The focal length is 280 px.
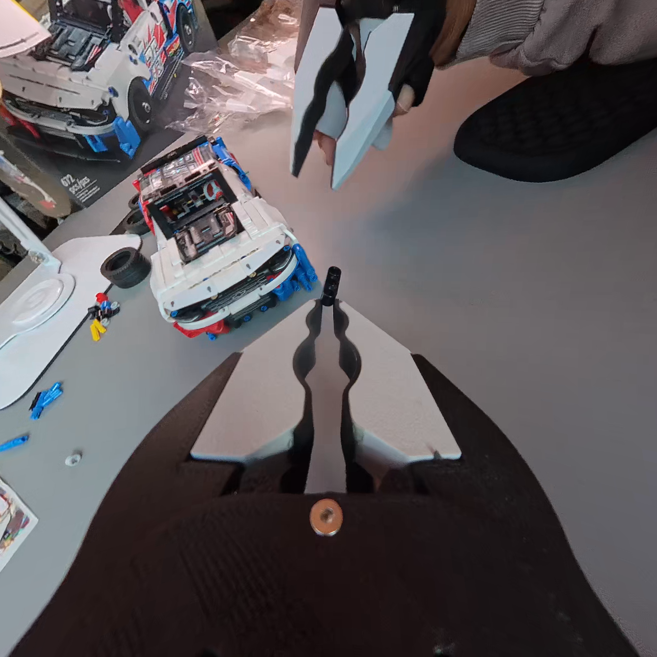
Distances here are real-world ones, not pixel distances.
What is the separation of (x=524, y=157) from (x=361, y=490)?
0.279m

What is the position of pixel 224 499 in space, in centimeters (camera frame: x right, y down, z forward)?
(-2.0, 3.3, 5.3)

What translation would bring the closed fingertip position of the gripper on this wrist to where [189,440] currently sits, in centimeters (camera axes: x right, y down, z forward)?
(-3.4, 4.2, -8.5)

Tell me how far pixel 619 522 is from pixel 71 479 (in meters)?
0.314

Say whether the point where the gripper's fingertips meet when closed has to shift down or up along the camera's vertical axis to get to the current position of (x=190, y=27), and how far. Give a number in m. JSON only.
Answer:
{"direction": "up", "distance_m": 0.495}

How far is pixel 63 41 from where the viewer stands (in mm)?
365

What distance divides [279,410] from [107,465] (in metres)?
0.197

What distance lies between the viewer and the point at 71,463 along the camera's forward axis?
0.196 m

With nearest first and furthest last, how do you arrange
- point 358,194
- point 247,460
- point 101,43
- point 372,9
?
point 247,460 → point 372,9 → point 358,194 → point 101,43

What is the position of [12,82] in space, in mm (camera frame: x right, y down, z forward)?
(-397, -309, 347)

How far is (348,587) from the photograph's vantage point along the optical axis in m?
0.042

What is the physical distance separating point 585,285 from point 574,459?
4.27 inches

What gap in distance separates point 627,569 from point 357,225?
0.855 ft

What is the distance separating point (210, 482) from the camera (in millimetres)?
59

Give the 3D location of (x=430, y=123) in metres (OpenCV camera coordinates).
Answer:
(0.119, -0.239, 0.321)

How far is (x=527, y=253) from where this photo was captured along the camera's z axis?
0.197m

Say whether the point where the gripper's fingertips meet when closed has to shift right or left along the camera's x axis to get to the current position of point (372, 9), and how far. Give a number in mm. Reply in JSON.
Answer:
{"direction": "right", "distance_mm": 29}

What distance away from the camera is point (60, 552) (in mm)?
169

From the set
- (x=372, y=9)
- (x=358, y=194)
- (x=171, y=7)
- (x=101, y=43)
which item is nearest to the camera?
(x=372, y=9)

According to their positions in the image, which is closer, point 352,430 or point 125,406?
point 352,430

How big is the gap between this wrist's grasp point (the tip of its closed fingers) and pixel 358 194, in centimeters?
18.4

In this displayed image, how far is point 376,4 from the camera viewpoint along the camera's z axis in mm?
178

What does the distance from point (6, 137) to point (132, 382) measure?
41.5 centimetres

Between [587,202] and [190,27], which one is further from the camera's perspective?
[190,27]

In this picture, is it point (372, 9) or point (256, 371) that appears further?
point (372, 9)

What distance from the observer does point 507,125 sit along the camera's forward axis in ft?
0.821

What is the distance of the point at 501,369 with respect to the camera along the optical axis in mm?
161
